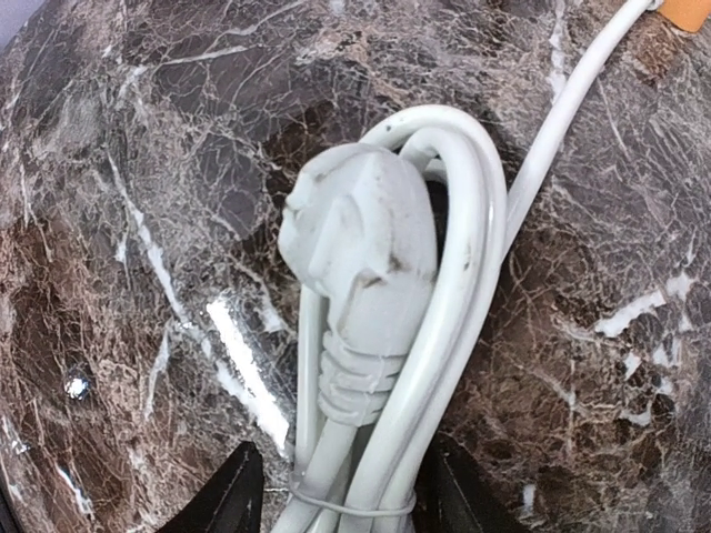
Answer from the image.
3D distance between the spot at pixel (568, 76) and the spot at pixel (350, 462) - 5.3 inches
front-most of the spot at pixel (568, 76), the spot at pixel (130, 294) - The spot at pixel (568, 76)
the spot at pixel (289, 398) depth from viewpoint - 4.3 inches
distance camera to the spot at pixel (350, 462) - 3.2 inches
the spot at pixel (314, 90) camera depth - 4.8 inches
